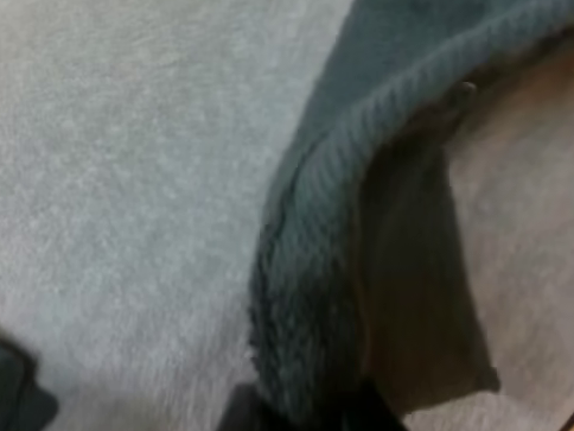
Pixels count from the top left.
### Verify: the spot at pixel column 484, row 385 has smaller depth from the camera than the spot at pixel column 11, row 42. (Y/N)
Y

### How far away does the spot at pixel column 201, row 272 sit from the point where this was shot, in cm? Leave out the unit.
36.6

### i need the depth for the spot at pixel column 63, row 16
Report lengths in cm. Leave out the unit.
38.6

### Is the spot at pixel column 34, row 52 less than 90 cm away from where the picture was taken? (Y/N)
Y

